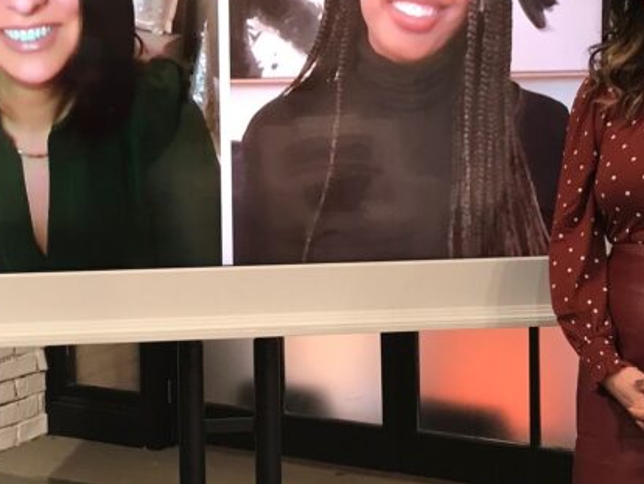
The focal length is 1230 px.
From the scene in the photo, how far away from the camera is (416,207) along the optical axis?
203cm

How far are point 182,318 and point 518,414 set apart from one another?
1.69 meters

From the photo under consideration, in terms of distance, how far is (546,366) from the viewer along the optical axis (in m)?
3.37

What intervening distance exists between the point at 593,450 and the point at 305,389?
181cm

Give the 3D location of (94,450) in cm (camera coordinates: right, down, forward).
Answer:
(-69, 63, 370)

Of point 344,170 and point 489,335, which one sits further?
point 489,335

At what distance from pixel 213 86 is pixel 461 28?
0.41 m

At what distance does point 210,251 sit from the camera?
6.44 feet

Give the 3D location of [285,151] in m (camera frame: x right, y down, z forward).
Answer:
(-0.06, -0.15, 1.97)

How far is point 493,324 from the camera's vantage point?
2.07m

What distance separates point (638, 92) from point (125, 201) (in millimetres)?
816

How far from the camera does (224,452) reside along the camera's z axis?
3.73m

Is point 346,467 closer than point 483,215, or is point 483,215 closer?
point 483,215

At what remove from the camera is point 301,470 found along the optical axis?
3.55 metres

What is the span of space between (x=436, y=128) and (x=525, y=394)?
1.56m

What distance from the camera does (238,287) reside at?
6.45 feet

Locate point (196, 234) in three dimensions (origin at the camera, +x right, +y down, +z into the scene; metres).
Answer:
(-0.20, -0.01, 1.96)

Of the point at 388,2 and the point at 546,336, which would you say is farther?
the point at 546,336

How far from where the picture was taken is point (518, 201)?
207 cm

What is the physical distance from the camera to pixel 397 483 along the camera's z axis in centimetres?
343

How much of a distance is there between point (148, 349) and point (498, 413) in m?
1.06
